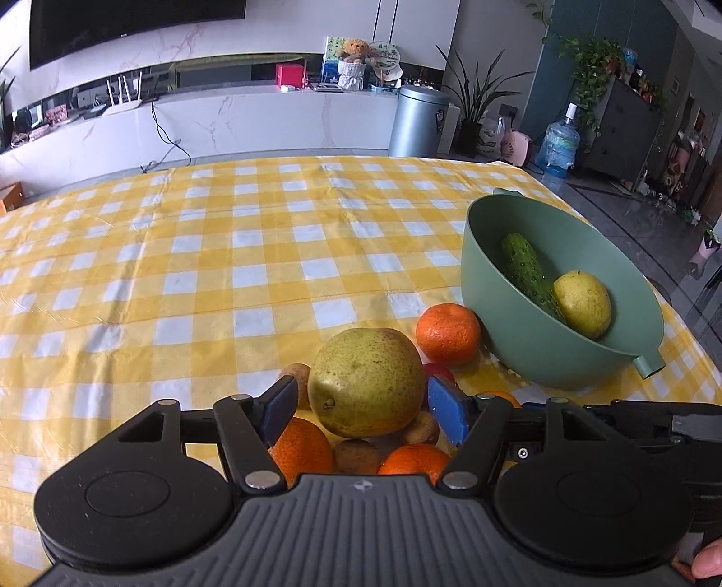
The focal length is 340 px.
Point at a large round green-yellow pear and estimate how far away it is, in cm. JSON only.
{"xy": [367, 379], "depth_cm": 15.2}
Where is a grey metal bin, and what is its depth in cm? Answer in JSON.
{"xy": [422, 109], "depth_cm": 134.2}
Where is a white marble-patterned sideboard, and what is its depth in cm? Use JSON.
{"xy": [249, 119], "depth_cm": 134.5}
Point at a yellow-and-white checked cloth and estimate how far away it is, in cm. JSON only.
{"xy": [181, 284], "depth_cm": 25.6}
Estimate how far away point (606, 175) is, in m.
2.472
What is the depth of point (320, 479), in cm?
6.1
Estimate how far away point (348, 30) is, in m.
1.347
